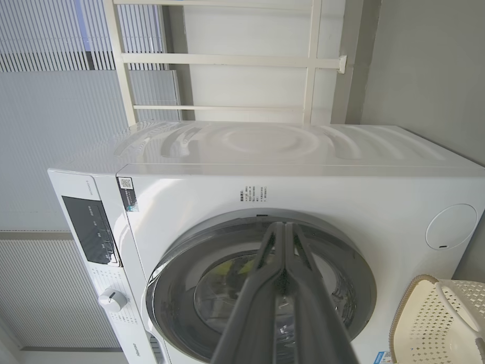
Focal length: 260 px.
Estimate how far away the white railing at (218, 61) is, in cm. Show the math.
Actual size ≈ 91.3 cm
Edges: (115, 62), (346, 61)
Size in the image = √((346 − 115)² + (62 − 61)²) = 231 px
Distance from the camera = focal length × actual size ÷ size in the image = 260 × 91.3 ÷ 231 = 102.8 cm
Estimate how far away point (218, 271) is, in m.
0.51
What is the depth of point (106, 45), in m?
1.06
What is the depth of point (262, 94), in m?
1.16
